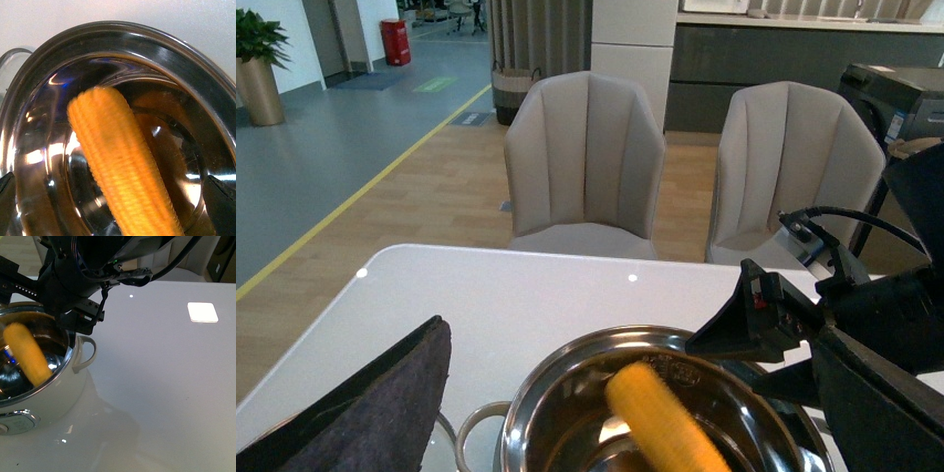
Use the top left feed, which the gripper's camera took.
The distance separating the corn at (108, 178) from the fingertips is 8.6 centimetres.
